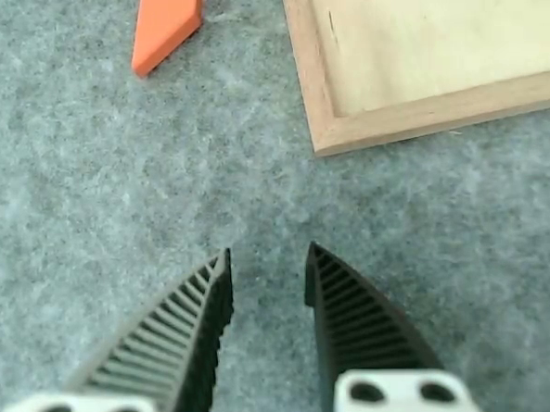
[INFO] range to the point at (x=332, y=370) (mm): 82
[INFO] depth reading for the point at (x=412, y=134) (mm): 148
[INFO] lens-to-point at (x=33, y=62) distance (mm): 183
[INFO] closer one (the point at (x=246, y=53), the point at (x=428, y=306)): point at (x=428, y=306)
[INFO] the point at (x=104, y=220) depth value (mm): 163
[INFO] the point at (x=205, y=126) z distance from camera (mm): 164
